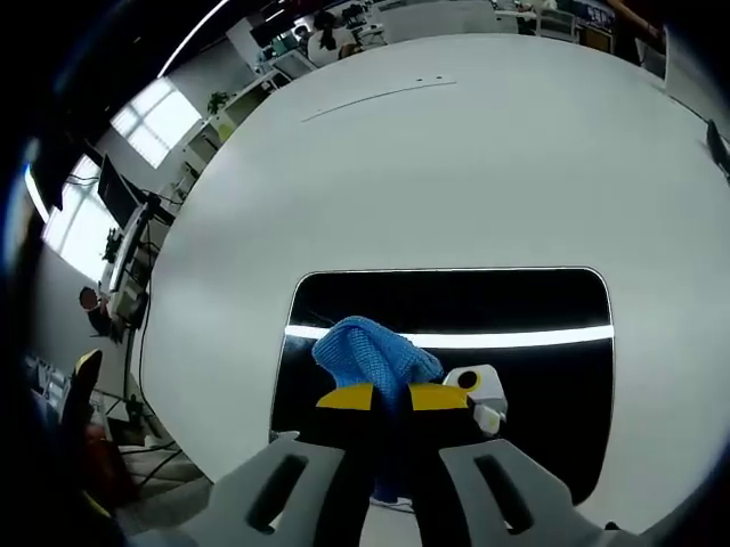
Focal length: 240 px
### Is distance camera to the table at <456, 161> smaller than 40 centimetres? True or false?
true

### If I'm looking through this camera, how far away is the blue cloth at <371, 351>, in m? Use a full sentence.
In camera coordinates, the blue cloth at <371, 351> has a depth of 0.107 metres.

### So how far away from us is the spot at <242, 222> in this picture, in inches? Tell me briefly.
The spot at <242, 222> is at a depth of 10.9 inches.

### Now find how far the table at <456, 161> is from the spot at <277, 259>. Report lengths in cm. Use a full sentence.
The segment joining the spot at <277, 259> and the table at <456, 161> has a length of 19.5 centimetres.

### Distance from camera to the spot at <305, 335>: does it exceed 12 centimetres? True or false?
true

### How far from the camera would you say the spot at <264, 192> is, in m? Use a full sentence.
The z-distance from the camera to the spot at <264, 192> is 0.291 metres.

